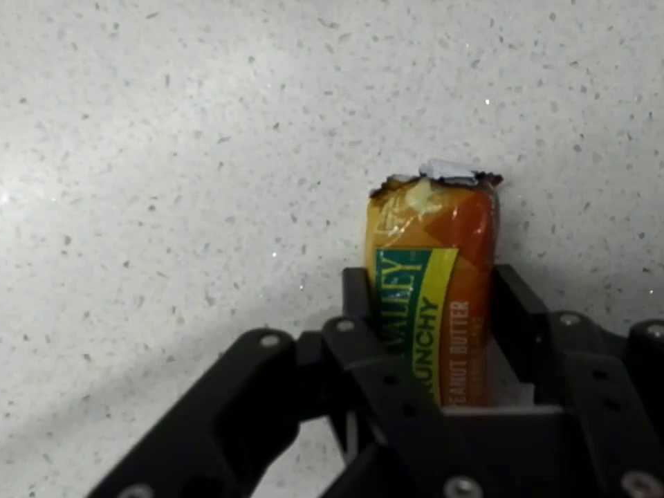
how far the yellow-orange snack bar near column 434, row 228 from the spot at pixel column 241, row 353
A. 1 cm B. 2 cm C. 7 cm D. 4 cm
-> C
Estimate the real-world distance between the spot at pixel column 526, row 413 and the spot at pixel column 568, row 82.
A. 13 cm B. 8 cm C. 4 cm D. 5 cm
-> A
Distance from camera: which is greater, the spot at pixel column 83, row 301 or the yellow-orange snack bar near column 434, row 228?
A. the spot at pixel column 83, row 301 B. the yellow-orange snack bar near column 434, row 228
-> A
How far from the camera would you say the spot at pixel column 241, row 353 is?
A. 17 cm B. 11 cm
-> B
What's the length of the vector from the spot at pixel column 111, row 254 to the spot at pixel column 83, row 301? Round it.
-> 2 cm
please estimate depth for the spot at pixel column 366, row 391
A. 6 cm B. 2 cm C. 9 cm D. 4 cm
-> C
